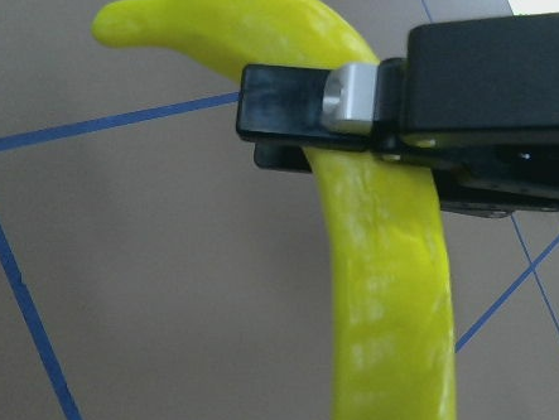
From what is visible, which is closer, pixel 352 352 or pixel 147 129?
pixel 352 352

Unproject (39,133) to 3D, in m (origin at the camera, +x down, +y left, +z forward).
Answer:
(-0.062, 0.191, 0.478)

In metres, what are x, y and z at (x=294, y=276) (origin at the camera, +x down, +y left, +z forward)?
(0.071, -0.016, 0.621)

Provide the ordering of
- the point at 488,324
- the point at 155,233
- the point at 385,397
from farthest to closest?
the point at 488,324 > the point at 155,233 > the point at 385,397

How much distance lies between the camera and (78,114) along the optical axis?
19.86 inches

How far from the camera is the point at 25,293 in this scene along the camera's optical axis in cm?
43.8

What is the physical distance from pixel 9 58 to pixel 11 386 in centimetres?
25.3

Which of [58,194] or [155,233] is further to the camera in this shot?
[155,233]

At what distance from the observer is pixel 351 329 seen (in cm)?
18.6

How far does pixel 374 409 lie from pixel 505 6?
126.5 cm

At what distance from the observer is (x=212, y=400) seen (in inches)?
20.39

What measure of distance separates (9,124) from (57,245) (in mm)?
101

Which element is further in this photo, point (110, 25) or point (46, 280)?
point (46, 280)

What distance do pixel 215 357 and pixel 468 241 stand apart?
0.502 meters

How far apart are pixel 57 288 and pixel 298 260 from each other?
0.259m

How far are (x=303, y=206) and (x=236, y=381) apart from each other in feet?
0.693

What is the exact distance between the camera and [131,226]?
510 mm

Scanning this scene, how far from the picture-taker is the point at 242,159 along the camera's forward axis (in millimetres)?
617

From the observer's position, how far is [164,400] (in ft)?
1.603

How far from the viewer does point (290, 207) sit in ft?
2.118

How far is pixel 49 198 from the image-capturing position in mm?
469

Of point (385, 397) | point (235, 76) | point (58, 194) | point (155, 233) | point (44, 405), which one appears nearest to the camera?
point (385, 397)

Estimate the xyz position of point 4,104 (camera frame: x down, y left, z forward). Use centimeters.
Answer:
(-8.2, 21.3, 46.4)
